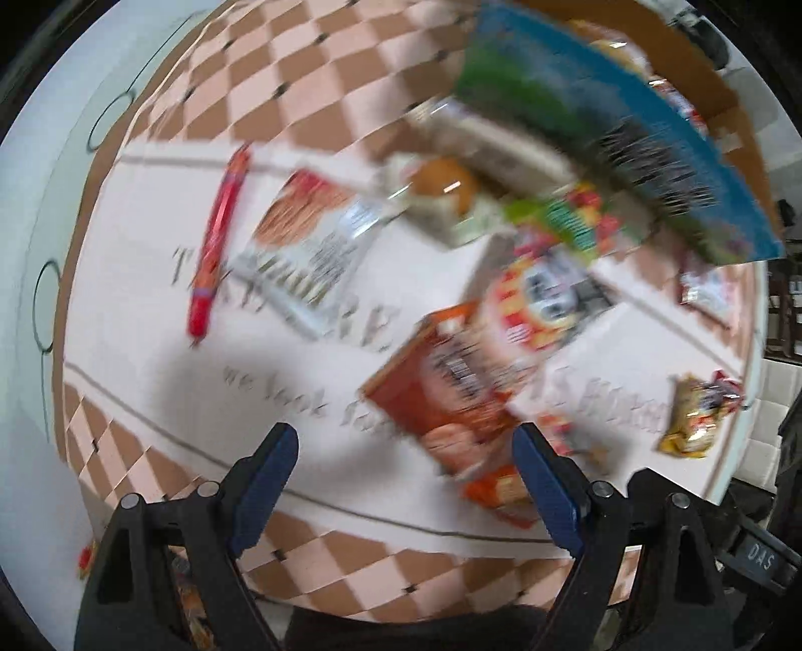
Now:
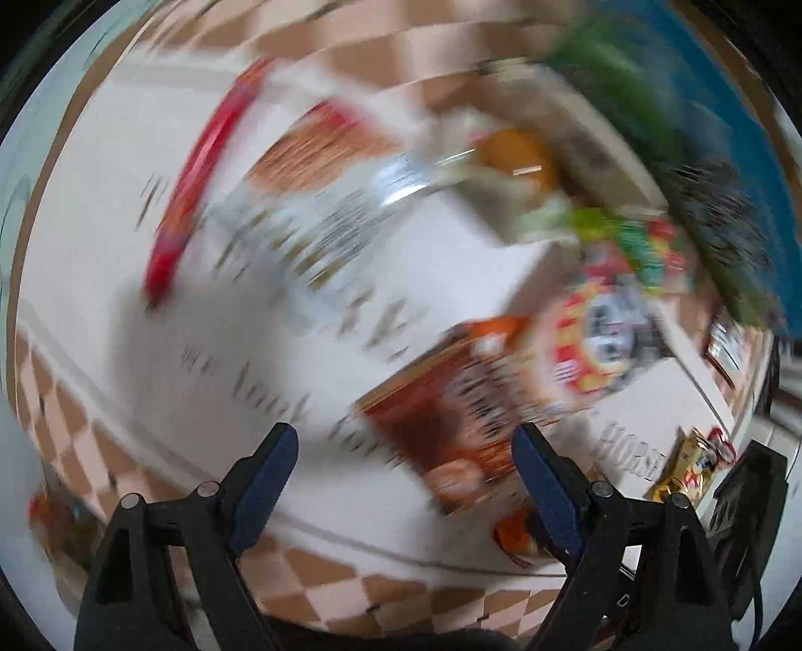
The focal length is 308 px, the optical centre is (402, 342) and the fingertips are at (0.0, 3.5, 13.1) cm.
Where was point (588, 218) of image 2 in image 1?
[517, 208]
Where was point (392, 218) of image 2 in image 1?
[360, 248]
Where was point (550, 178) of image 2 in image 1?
[475, 187]
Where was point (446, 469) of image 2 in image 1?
[438, 434]
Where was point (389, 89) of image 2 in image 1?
[342, 150]
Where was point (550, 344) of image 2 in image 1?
[497, 315]
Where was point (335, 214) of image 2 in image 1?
[319, 253]
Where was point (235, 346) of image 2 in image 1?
[263, 363]
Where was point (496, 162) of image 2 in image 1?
[426, 190]
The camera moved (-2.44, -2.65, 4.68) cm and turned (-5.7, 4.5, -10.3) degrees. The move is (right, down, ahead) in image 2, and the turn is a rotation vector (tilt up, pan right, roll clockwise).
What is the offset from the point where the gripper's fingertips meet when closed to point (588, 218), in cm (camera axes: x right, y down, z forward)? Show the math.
Match in image 1: (517, 208)
Lens distortion: too large to triangulate
Depth by eye ≈ 14.7 cm
Right of the camera ≈ 11.0 cm
Down from the camera ≈ -7.3 cm
Offset = (right, down, depth) - fingertips = (11.0, -7.3, 14.7) - (0.0, 3.5, 13.1) = (11.0, -10.8, 1.6) cm
Between the fingers? no
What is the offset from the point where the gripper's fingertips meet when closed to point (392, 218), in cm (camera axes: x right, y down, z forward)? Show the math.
Match in image 1: (360, 248)
Lens distortion: small
Without the rotation = (360, 248) rotated by (5.7, -4.5, 10.3) degrees = (354, 203)
Disparity in x = 354 - 392 = -38 px
Pixels from centre = 354 - 402 = -48 px
Depth = (focal length * move right - pixels from centre * move ahead) / disparity = (308 * (-2.44) - (-48) * 4.68) / (-38) = (-751.52 - (-224.64)) / (-38) = -526.88 / (-38) = 13.9 cm
Right of the camera ≈ -0.5 cm
Down from the camera ≈ -5.9 cm
Offset = (right, down, depth) - fingertips = (-0.5, -5.9, 13.9) - (0.0, 3.5, 13.1) = (-0.5, -9.4, 0.8) cm
Between the fingers? no
